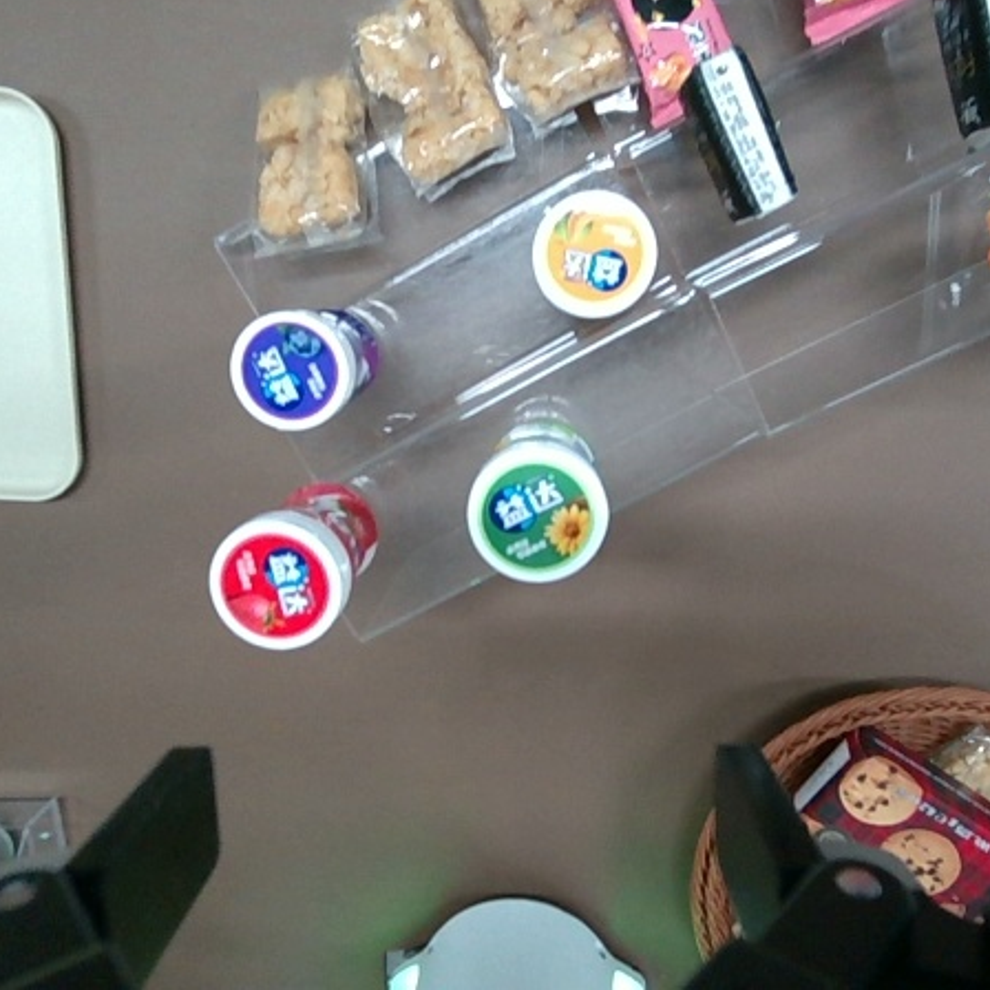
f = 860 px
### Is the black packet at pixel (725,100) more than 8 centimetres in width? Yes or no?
no

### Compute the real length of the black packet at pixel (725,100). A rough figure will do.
approximately 7 centimetres

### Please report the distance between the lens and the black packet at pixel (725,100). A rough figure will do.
approximately 38 centimetres

